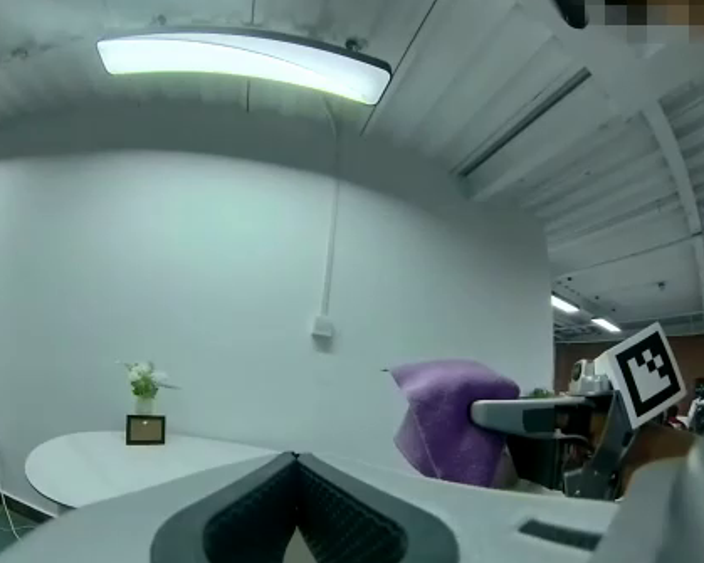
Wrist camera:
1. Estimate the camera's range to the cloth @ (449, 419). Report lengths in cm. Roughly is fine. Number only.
22
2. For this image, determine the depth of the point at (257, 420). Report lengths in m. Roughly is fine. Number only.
0.94
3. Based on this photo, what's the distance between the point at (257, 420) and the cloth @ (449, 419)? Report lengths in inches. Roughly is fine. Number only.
40
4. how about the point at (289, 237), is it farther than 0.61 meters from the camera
Yep
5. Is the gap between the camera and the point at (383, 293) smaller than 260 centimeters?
Yep
